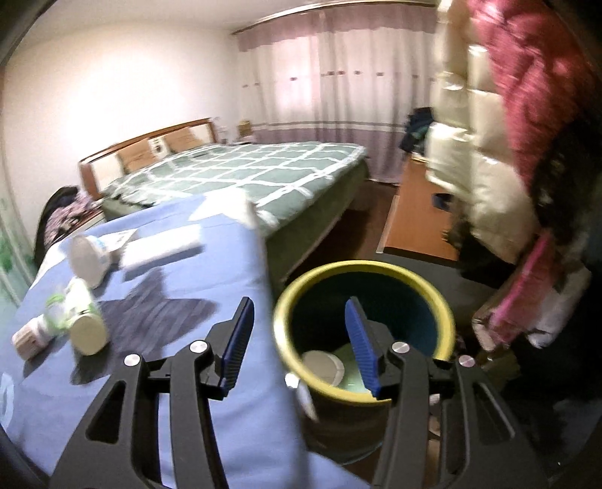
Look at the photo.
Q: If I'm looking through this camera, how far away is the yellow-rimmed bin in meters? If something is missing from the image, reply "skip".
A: The yellow-rimmed bin sits about 0.373m away.
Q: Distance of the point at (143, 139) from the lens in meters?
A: About 2.017m.
